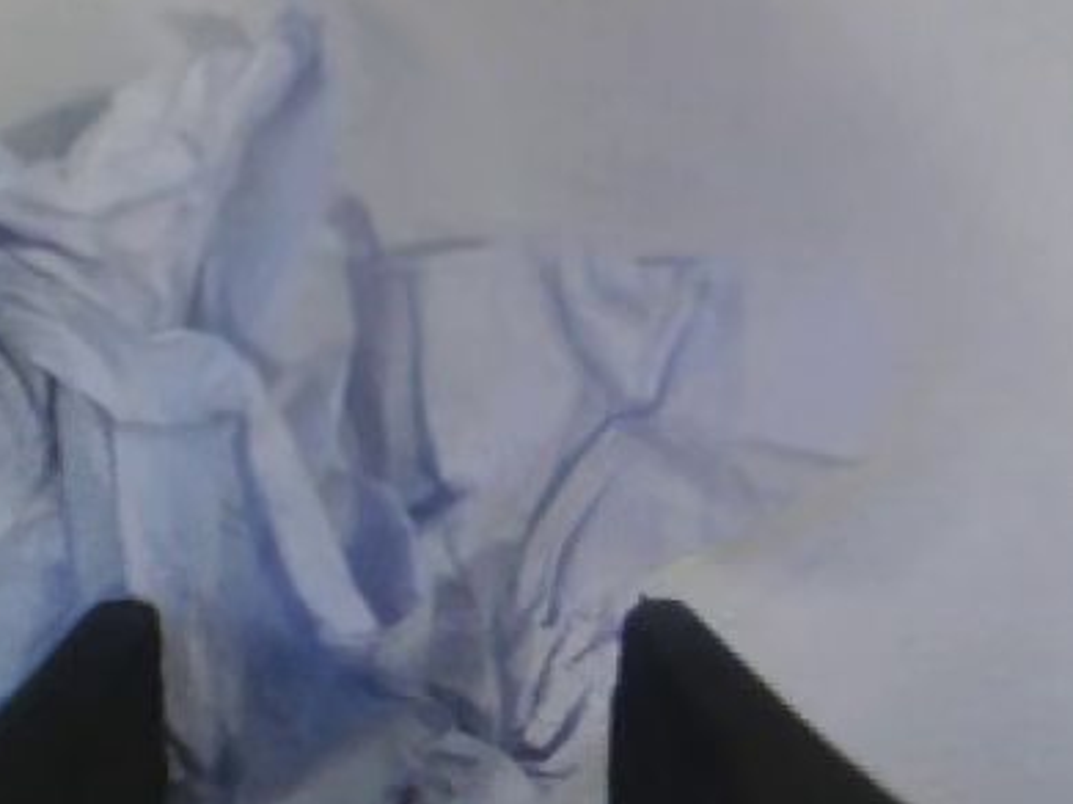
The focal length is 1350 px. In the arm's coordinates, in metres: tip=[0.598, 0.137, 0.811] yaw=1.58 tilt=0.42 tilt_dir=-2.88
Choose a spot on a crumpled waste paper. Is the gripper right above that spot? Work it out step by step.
Crumpled waste paper: at (284, 419)
Going straight down, the gripper lands at: (395, 685)
Offset right in the picture ≈ -0.011 m
Offset up in the picture ≈ 0.024 m
Picture right, in the arm's axes = (cos(yaw), sin(yaw)) = (cos(1.58), sin(1.58)) = (-0.009, 1.000)
Picture up, in the arm's axes = (-sin(yaw), cos(yaw)) = (-1.000, -0.009)
Move = offset right × picture right + offset up × picture up = -0.011 × (-0.009, 1.000) + 0.024 × (-1.000, -0.009) = (-0.024, -0.011) m
Goal = tip + move = (0.598, 0.137) + (-0.024, -0.011) = (0.574, 0.126) m
Distance to move = √((-0.024)² + (-0.011)²) = 0.026 m
Lined up (within 0.02 m)? 0.026 ≥ 0.02, so no
